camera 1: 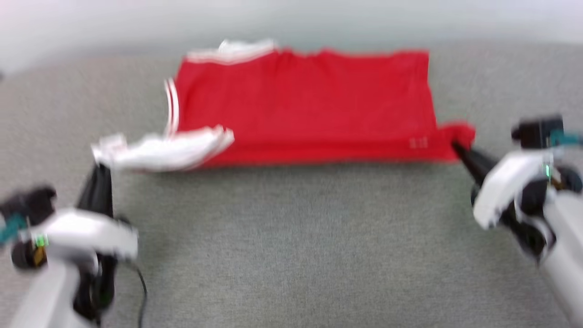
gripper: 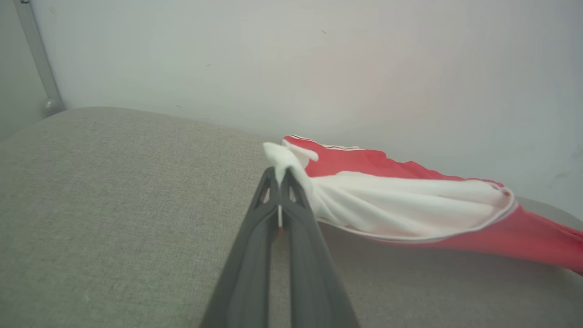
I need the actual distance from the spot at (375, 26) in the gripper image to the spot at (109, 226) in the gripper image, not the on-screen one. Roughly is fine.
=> 50 centimetres
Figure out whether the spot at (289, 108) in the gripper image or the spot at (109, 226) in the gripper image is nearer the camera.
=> the spot at (109, 226) in the gripper image
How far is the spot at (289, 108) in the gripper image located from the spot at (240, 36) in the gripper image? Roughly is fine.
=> 18 centimetres
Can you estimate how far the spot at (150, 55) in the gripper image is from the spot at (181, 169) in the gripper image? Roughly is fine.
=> 34 centimetres
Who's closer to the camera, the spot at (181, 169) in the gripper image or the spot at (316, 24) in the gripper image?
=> the spot at (181, 169) in the gripper image
